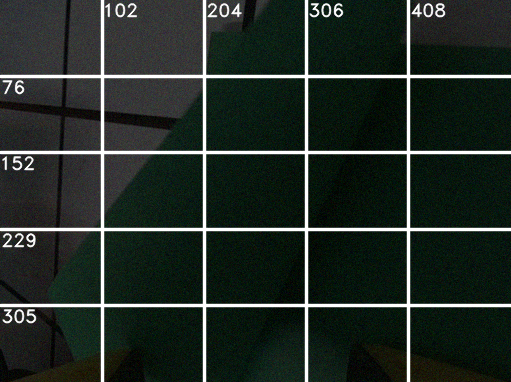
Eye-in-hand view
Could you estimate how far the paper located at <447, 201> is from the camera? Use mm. The camera is separated from the paper located at <447, 201> by 82 mm.
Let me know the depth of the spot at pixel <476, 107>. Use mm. Seen from the camera, the spot at pixel <476, 107> lies at a depth of 79 mm.
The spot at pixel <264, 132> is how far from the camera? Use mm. The estimated depth of the spot at pixel <264, 132> from the camera is 83 mm.
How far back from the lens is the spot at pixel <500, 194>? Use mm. In camera coordinates, the spot at pixel <500, 194> has a depth of 77 mm.
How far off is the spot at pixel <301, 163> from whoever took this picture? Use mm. The picture puts the spot at pixel <301, 163> at a depth of 86 mm.
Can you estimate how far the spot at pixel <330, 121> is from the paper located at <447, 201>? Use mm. From the paper located at <447, 201> to the spot at pixel <330, 121> it is 28 mm.
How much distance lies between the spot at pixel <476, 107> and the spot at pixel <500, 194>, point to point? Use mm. The 3D distance between the spot at pixel <476, 107> and the spot at pixel <500, 194> comes to 17 mm.
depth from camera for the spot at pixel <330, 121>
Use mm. The spot at pixel <330, 121> sits 85 mm from the camera.
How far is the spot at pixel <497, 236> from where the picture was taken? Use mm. The spot at pixel <497, 236> appears at a camera distance of 77 mm.
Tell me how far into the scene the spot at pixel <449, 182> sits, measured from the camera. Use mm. The depth of the spot at pixel <449, 182> is 82 mm.
